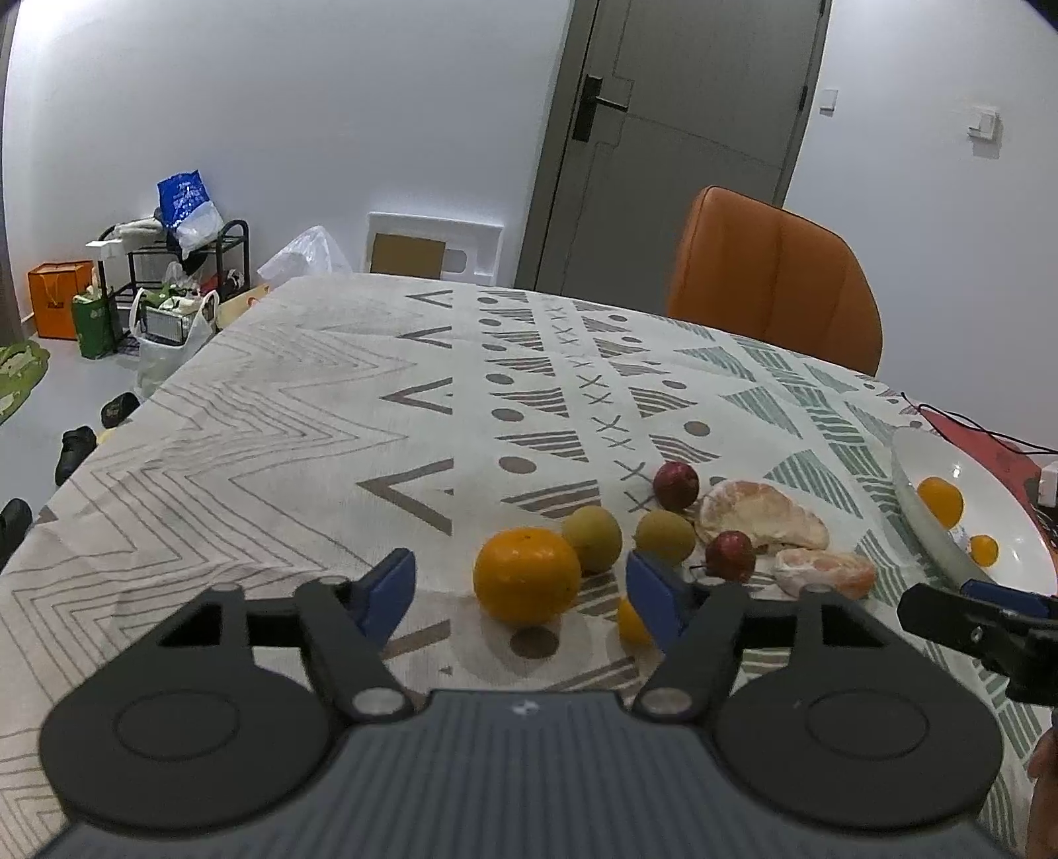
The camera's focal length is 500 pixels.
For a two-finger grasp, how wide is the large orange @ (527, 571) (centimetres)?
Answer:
Probably around 3.8 centimetres.
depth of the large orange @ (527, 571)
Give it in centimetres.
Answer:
That's 16.5 centimetres.
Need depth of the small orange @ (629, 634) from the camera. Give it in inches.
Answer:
6.9 inches from the camera.
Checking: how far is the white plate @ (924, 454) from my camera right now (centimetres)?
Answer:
Close to 31.5 centimetres.
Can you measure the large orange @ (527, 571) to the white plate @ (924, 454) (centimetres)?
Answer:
The distance is about 36.8 centimetres.
